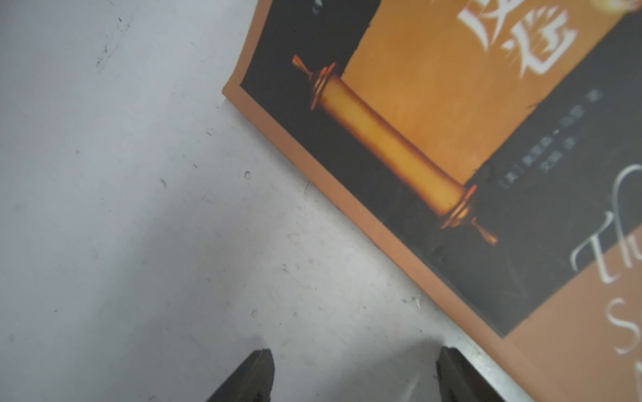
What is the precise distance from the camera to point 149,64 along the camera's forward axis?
13.8cm

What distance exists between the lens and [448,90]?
80 mm

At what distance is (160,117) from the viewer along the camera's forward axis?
0.13 metres

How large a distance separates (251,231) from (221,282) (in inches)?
1.05

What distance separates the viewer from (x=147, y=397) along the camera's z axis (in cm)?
11.6

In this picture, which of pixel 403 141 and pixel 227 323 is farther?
pixel 227 323

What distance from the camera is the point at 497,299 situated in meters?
0.08

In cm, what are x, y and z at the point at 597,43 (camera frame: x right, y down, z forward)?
(7.5, -4.0, 6.5)

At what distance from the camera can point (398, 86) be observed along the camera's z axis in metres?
0.09

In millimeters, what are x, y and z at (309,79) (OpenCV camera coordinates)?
(-4, -45, 98)

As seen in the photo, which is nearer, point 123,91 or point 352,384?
point 352,384

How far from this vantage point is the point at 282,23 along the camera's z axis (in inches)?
4.04

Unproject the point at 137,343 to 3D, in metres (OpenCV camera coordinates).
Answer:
(-0.091, 0.066, 0.120)

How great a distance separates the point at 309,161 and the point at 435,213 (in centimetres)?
5.2

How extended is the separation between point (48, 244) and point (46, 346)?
0.05 meters

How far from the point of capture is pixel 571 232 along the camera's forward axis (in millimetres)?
71

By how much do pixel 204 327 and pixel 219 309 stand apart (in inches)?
0.44

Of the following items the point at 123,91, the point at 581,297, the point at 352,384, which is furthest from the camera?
the point at 123,91

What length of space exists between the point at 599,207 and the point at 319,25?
10.8 centimetres

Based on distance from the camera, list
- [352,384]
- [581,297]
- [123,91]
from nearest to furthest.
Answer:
[581,297] → [352,384] → [123,91]

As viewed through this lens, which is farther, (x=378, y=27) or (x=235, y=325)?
(x=235, y=325)

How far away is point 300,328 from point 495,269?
0.08 m

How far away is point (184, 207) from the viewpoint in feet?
0.40
